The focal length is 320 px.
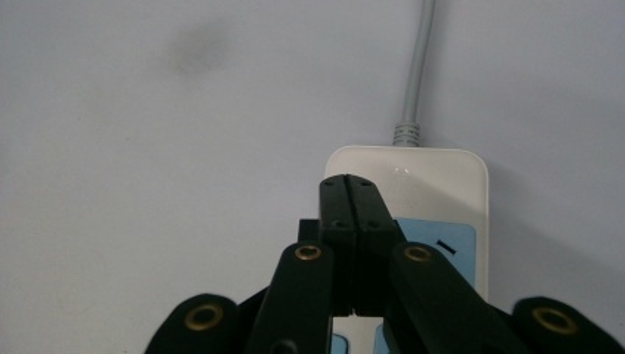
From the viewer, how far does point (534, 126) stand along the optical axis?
0.16 m

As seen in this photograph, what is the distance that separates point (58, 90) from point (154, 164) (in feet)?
0.48

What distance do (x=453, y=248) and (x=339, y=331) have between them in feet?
0.18

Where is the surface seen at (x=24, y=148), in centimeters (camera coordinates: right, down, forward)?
(-24.2, -2.4, 26.8)

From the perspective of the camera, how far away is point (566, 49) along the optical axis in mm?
165

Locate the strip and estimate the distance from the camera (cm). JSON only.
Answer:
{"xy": [444, 183], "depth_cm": 13.7}

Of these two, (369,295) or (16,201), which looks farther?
(16,201)

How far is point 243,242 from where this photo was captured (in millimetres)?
181

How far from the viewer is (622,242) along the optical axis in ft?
0.43

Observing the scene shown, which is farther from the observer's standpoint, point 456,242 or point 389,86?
point 389,86

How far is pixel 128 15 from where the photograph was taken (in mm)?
288

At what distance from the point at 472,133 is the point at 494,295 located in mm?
79

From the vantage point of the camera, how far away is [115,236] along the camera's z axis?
0.21 metres

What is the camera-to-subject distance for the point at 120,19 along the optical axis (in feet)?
0.95

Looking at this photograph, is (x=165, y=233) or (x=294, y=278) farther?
(x=165, y=233)

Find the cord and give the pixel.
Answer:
(416,67)

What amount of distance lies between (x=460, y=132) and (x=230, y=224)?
137mm

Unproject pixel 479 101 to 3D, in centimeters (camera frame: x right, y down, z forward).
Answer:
(8.9, -4.0, 16.9)

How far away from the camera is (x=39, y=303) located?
21.0cm
